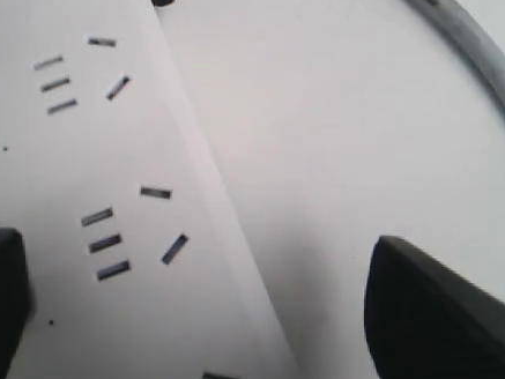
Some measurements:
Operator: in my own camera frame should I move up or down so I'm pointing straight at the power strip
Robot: It's up.
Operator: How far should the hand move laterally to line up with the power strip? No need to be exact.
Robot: Estimate: 3 cm to the left.
